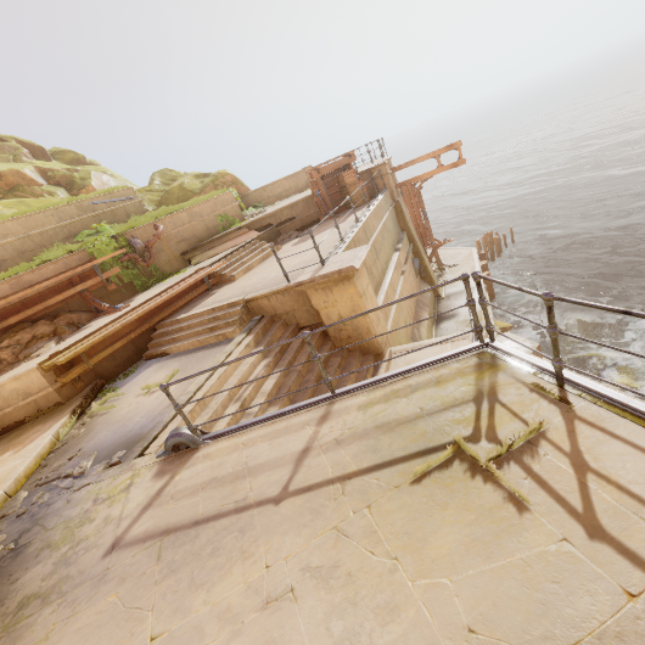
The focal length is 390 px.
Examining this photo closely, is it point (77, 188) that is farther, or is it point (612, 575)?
point (77, 188)

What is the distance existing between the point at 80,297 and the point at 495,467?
42.8 feet

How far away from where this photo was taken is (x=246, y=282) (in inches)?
465

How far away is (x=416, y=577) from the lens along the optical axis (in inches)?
104

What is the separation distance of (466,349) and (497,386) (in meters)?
0.83

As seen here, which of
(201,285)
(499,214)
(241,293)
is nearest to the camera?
(241,293)

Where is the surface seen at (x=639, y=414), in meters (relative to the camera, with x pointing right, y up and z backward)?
(2.62, -0.76, -3.03)

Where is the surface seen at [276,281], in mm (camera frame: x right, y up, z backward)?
(-1166, 1049, -10356)

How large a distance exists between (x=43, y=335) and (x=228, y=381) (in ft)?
21.4

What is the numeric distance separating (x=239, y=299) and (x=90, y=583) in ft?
22.4

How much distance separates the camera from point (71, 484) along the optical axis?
5.93m

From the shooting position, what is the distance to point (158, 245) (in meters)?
14.7

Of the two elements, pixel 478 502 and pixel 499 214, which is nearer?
pixel 478 502

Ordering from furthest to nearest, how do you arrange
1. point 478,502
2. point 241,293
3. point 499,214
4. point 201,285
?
point 499,214, point 201,285, point 241,293, point 478,502

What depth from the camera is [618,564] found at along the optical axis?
221 centimetres

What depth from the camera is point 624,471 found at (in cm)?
269

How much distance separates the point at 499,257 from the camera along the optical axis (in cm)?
2535

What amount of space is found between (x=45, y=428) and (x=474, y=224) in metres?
37.9

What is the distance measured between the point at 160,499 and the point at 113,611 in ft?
4.31

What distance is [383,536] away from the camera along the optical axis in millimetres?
3047

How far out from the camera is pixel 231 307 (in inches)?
400

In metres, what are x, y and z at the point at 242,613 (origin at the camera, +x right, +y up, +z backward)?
(-0.61, -2.26, -2.96)

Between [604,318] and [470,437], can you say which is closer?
[470,437]
